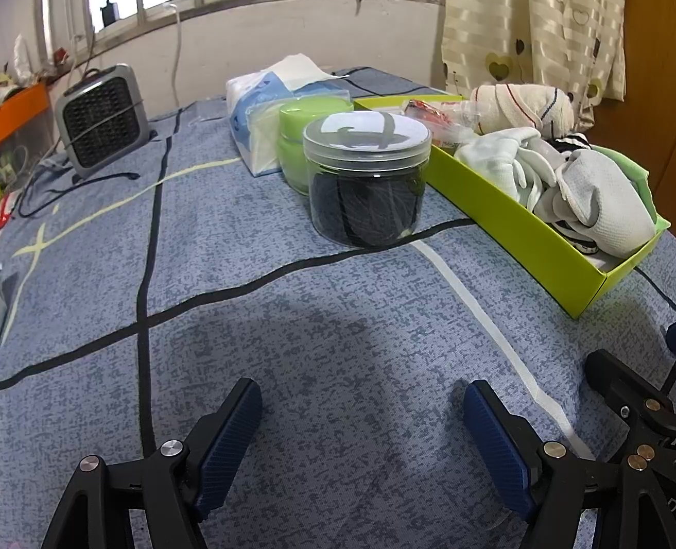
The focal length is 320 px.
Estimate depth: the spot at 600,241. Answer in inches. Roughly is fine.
6 in
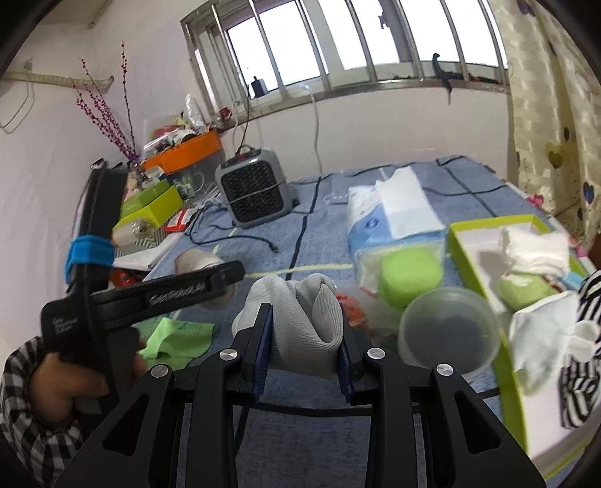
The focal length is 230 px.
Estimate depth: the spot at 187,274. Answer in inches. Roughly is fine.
5 in
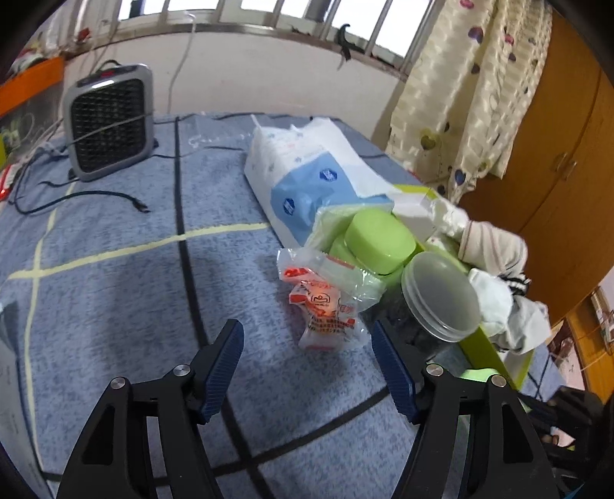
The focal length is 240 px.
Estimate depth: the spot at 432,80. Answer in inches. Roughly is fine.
18 in
